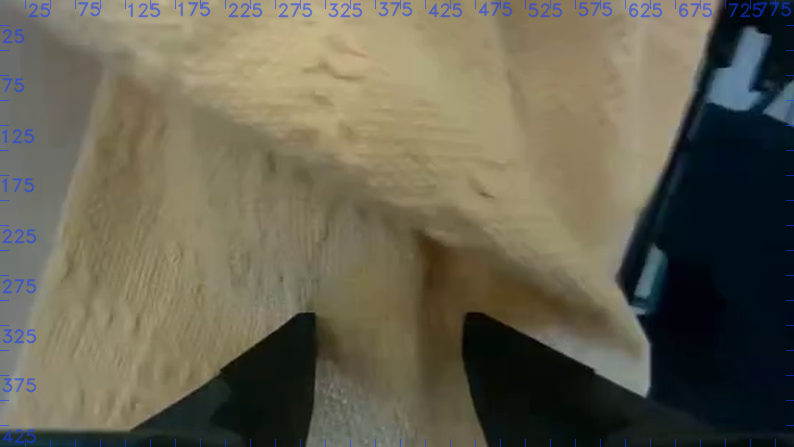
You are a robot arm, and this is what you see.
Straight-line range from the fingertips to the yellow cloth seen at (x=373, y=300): 1.0 cm.
